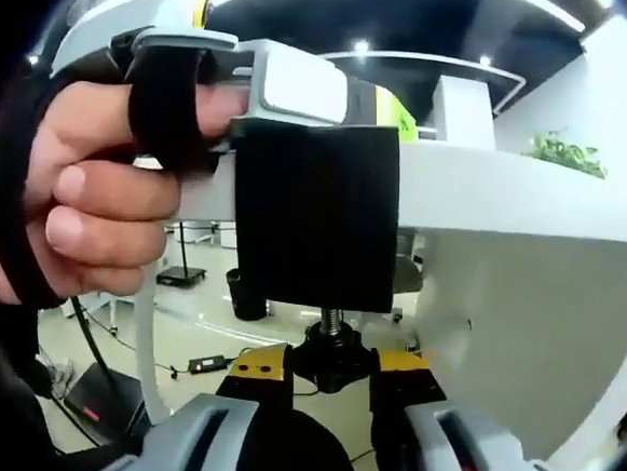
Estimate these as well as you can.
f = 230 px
### Quick one: depth of the spot at (223, 81)? Roughly is fine.
6cm

### At what distance from the camera does the spot at (196, 338) appear? Roughly is fine.
109cm

### Which is closer to where the photo was taken from, the spot at (284, 96) or the spot at (479, 105)?
the spot at (284, 96)

### I'd like to know the distance between the spot at (196, 338) and the spot at (284, 96). Roughly is fine.
139cm

